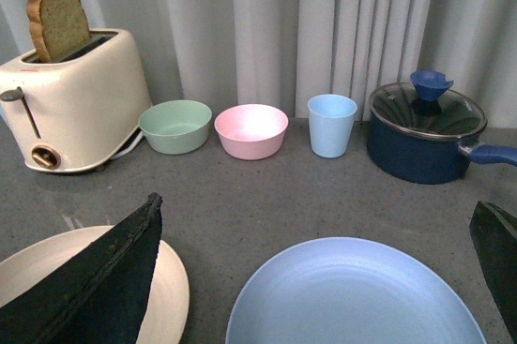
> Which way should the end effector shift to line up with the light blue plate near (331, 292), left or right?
right
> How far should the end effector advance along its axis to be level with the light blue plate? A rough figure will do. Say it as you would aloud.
seventeen centimetres
